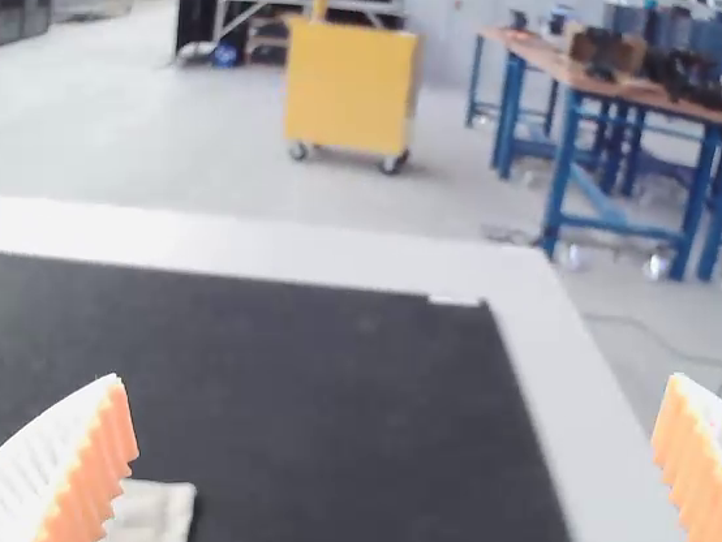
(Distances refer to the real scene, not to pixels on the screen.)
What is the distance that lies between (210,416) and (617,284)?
3.57 meters

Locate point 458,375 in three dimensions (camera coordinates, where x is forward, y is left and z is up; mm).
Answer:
(791, -108, -117)

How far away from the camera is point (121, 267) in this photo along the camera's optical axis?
0.95m

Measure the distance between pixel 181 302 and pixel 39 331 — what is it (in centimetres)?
19.5

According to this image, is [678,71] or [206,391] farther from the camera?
[678,71]

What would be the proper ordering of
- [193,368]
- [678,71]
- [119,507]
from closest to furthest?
[119,507], [193,368], [678,71]

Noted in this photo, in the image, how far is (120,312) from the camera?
0.83 metres

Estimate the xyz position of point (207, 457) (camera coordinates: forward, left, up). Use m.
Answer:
(0.603, 0.136, -0.164)

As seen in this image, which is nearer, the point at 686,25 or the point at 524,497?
the point at 524,497

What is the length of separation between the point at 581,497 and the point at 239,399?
34.6 cm

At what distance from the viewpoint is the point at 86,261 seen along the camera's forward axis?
95.3cm

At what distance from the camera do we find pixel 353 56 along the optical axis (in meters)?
4.58

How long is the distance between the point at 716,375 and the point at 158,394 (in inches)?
116.38

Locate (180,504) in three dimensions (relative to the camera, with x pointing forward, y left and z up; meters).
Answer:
(0.536, 0.147, -0.188)

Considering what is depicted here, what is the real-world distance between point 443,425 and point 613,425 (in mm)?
196

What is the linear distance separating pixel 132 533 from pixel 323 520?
157 millimetres

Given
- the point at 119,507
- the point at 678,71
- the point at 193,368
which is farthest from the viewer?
the point at 678,71

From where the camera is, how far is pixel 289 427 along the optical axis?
26.14 inches

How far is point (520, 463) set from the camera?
25.50 inches

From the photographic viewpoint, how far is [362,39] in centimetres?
452.9

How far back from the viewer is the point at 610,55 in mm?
3653

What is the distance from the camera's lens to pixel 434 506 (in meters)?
0.58
